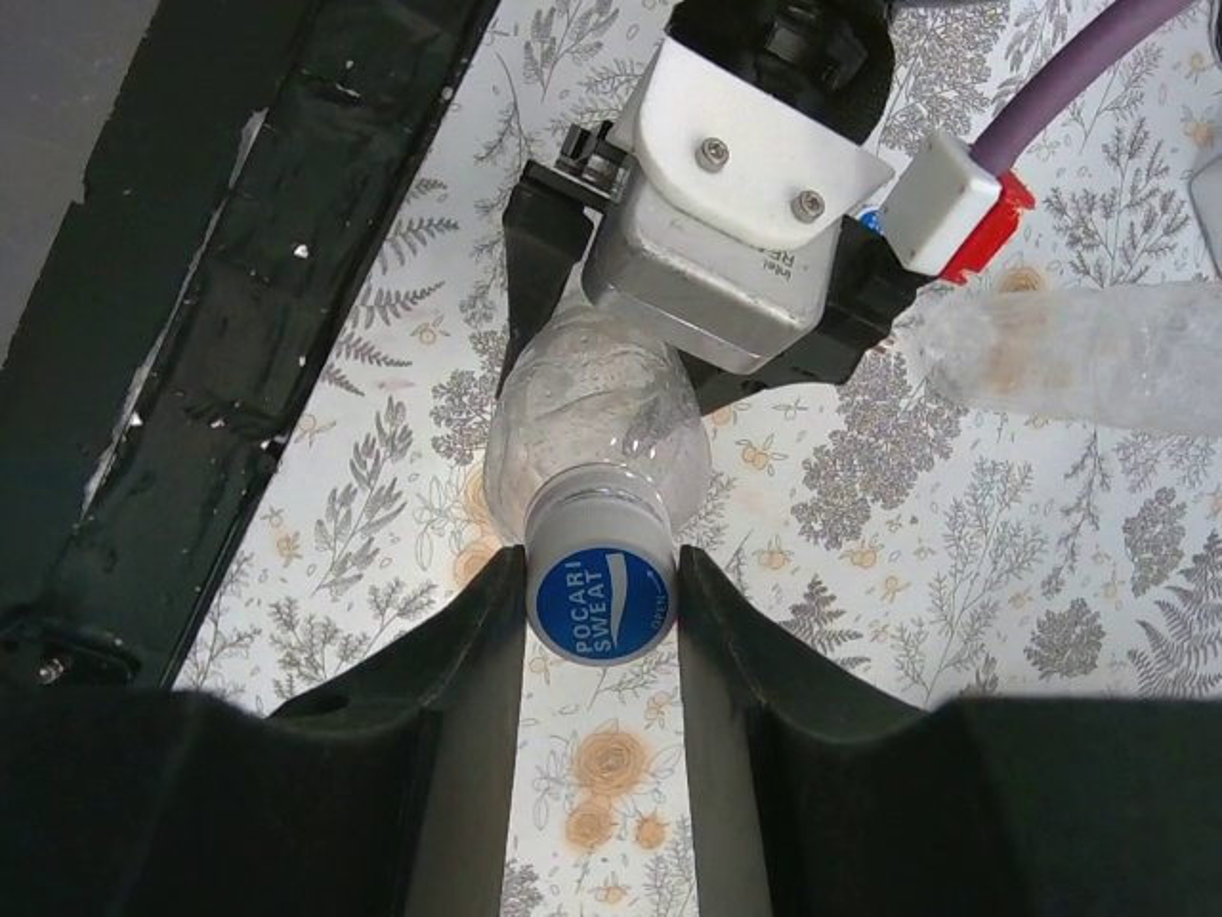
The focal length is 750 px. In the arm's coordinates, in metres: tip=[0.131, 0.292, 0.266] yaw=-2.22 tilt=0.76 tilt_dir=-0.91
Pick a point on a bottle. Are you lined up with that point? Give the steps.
Bottle: at (596, 463)
Going straight down, the gripper lands at: (604, 563)
Gap right in the picture ≈ 0.004 m
Gap up in the picture ≈ 0.017 m
Picture right, in the arm's axes = (cos(yaw), sin(yaw)) = (cos(-2.22), sin(-2.22)) = (-0.605, -0.797)
Picture up, in the arm's axes = (-sin(yaw), cos(yaw)) = (0.797, -0.605)
Move = gap right × picture right + gap up × picture up = 0.004 × (-0.605, -0.797) + 0.017 × (0.797, -0.605) = (0.011, -0.013) m
Goal = tip + move = (0.131, 0.292) + (0.011, -0.013) = (0.142, 0.279) m
Length of the move = √(0.011² + (-0.013)²) = 0.017 m
Lined up (within 0.02 m)? 0.017 < 0.02, so yes
